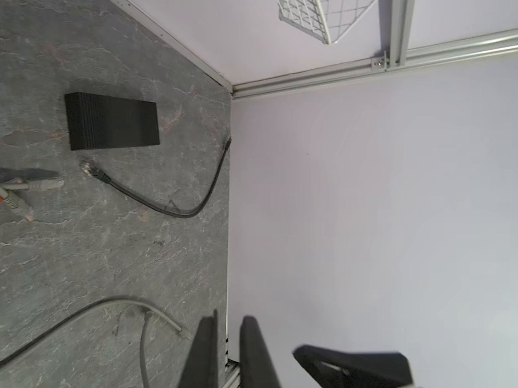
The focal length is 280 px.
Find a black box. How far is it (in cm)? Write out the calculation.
Position in the image: (109, 121)
Edges: (110, 97), (114, 147)
Span in the image = √((114 − 110)² + (147 − 97)²) = 50 px
Actual span ≈ 6.5 cm
Depth = focal length × actual span / span in the image = 280 × 6.5 / 50 = 36.4 cm
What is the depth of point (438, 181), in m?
0.599
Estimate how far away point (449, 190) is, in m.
0.589
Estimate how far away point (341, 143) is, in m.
0.691
